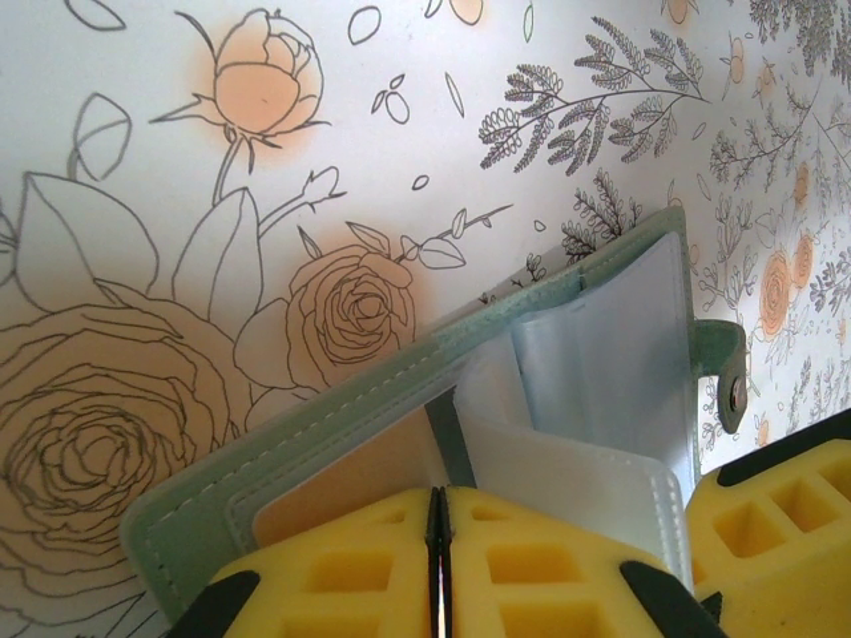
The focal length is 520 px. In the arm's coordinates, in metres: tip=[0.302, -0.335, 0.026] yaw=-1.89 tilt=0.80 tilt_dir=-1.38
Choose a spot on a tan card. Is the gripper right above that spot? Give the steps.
Tan card: at (349, 479)
Spot straight below the gripper: (412, 495)
Gap right in the picture ≈ -0.014 m
Gap up in the picture ≈ 0.007 m
Picture right, in the arm's axes = (cos(yaw), sin(yaw)) = (cos(-1.89), sin(-1.89)) = (-0.314, -0.949)
Picture up, in the arm's axes = (-sin(yaw), cos(yaw)) = (0.949, -0.314)
Move = gap right × picture right + gap up × picture up = -0.014 × (-0.314, -0.949) + 0.007 × (0.949, -0.314) = (0.011, 0.011) m
New position = tip + move = (0.302, -0.335) + (0.011, 0.011) = (0.313, -0.324) m
Length of the move = √(0.011² + 0.011²) = 0.016 m
Lined up (within 0.02 m)? 0.016 < 0.02, so yes
